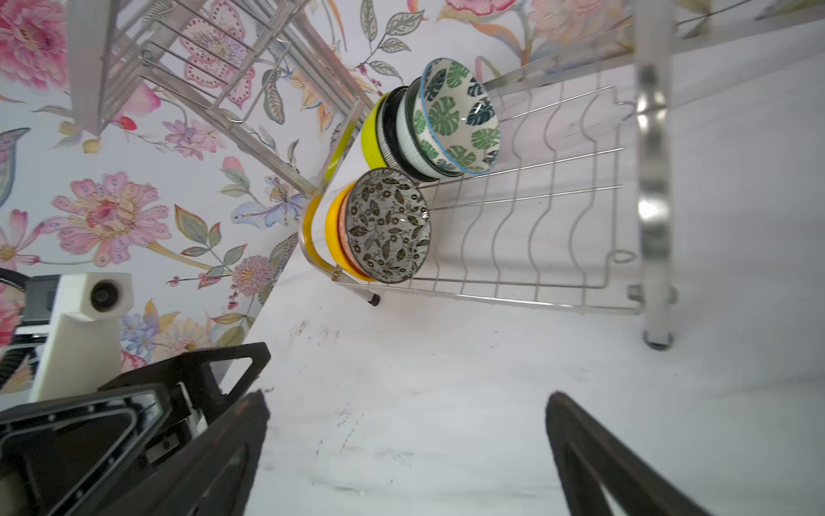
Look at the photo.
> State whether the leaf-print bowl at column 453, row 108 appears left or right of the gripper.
right
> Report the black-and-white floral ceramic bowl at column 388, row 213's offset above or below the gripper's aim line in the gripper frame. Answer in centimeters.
4.2 down
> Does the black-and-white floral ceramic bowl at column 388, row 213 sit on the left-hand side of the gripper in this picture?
Yes
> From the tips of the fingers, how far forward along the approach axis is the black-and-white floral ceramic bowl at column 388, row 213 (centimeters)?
27.7
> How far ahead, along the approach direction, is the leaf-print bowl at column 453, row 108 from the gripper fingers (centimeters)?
33.1
